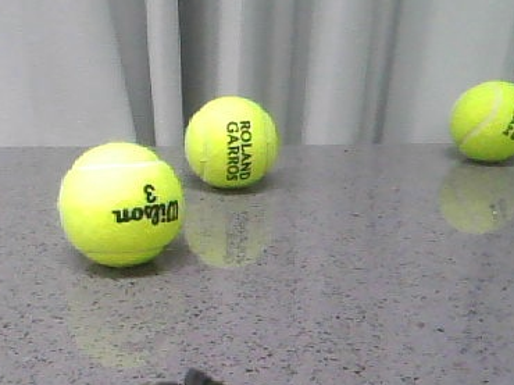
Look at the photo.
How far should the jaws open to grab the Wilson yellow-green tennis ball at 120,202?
6.6 cm

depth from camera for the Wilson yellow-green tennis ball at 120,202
34.6 cm

